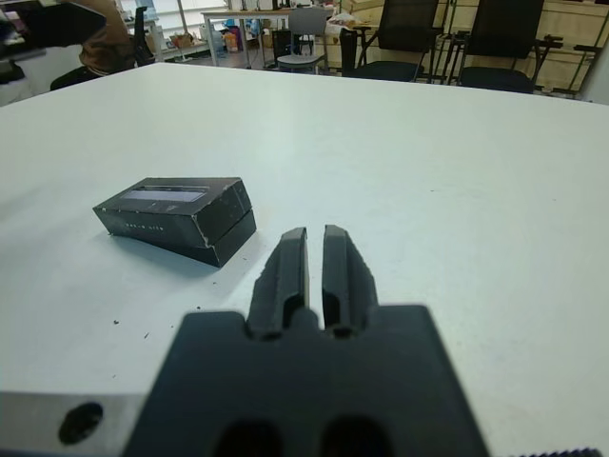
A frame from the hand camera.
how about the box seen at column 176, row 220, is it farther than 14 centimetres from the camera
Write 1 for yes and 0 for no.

1

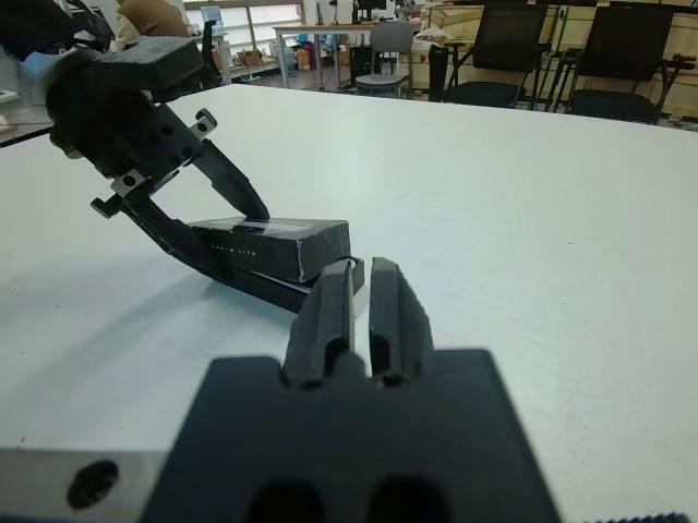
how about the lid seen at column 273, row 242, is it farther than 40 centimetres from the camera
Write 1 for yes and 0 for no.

0

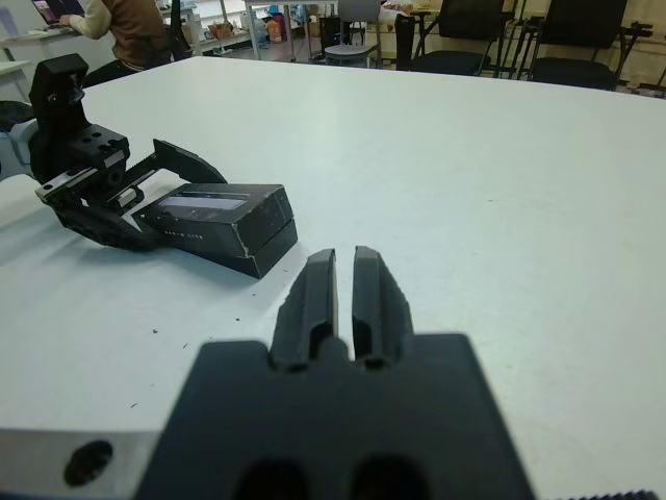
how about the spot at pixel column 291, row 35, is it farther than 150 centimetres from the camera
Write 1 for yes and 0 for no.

1

